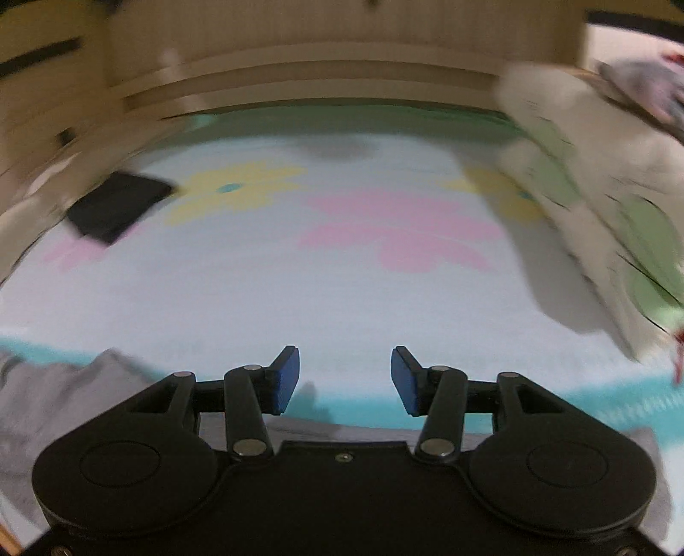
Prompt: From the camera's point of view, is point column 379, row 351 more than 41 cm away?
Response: no

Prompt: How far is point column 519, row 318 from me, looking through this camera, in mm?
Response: 325 mm

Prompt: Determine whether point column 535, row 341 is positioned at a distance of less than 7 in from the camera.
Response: no

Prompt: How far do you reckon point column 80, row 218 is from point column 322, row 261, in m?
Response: 0.555 m

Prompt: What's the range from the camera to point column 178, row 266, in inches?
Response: 16.3 in

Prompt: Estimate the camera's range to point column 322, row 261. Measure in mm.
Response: 408 mm

